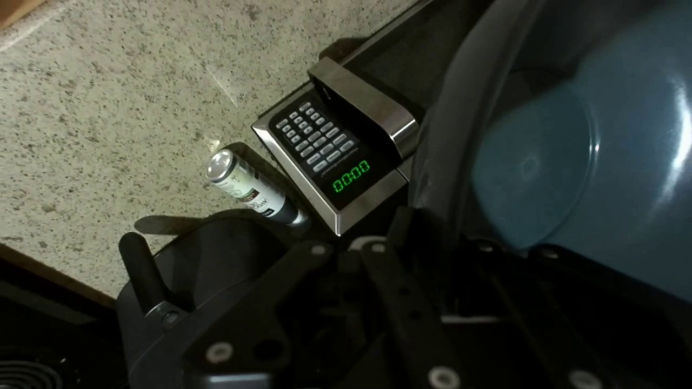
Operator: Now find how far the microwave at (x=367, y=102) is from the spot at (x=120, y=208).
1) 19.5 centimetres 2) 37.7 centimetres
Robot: 2) 37.7 centimetres
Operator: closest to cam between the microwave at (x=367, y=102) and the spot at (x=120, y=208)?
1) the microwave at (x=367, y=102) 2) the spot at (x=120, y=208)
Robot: 1) the microwave at (x=367, y=102)
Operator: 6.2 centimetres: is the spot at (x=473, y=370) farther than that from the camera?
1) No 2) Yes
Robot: 2) Yes
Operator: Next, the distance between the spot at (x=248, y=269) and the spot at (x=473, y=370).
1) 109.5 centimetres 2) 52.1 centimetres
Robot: 2) 52.1 centimetres
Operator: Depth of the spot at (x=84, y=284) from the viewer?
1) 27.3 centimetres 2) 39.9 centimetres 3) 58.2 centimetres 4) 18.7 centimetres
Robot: 3) 58.2 centimetres
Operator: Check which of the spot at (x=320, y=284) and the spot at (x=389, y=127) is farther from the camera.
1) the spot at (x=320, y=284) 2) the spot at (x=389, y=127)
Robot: 2) the spot at (x=389, y=127)
